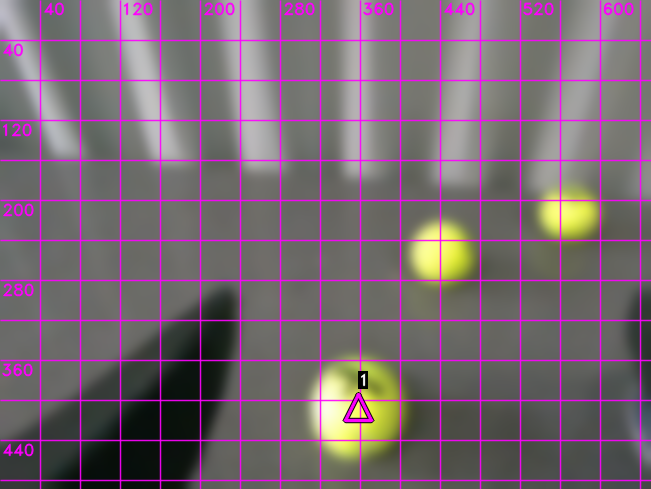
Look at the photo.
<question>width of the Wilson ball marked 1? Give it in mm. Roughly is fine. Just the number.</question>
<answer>67</answer>
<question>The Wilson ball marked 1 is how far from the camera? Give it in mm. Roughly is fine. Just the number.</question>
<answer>327</answer>
